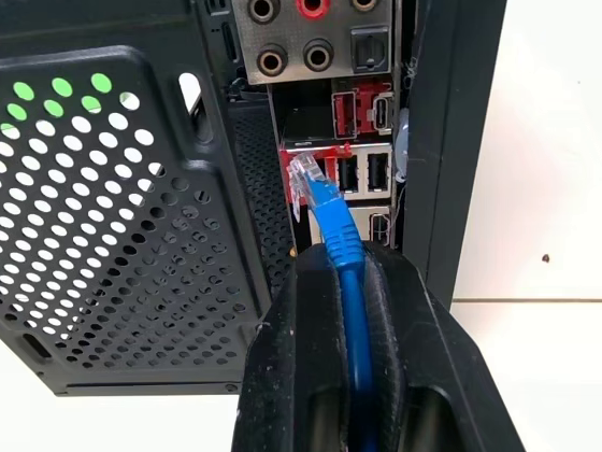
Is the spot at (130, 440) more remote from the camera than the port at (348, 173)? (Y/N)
Y
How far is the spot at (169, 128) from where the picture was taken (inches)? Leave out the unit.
4.4
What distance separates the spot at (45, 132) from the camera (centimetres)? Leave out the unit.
11.4
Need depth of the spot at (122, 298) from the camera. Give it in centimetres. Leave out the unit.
16.1
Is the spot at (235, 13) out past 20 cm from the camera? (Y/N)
N
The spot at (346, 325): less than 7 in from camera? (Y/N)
Y
